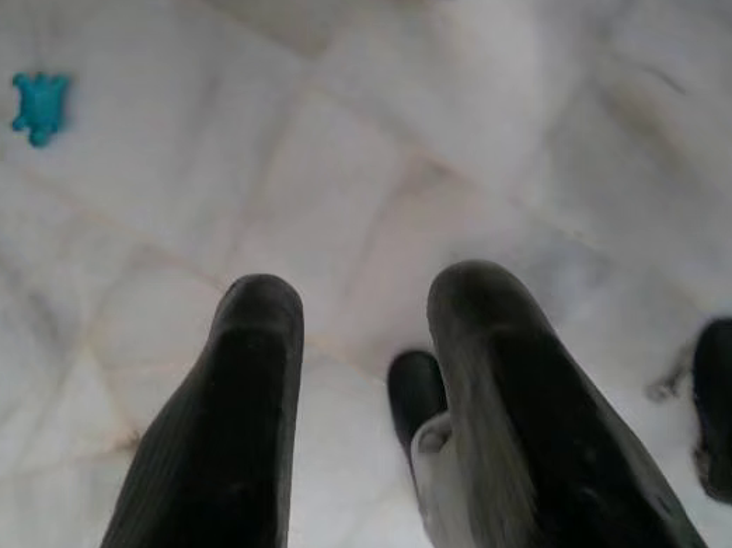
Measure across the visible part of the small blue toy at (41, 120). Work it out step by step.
Physical size ~ 9.2 cm
Opposite edges: (41, 73), (41, 146)
Size in the image = 146 - 73 = 73 px
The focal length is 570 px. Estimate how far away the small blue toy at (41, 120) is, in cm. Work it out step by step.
Depth = focal length * physical size / size in the image = 570 * 9.2 / 73 = 71.8 cm
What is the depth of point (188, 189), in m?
0.673
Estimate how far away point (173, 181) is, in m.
0.676
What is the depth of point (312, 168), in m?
0.656
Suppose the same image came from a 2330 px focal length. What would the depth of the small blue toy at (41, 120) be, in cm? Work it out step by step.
Depth = focal length * physical size / size in the image = 2330 * 9.2 / 73 = 293.6 cm
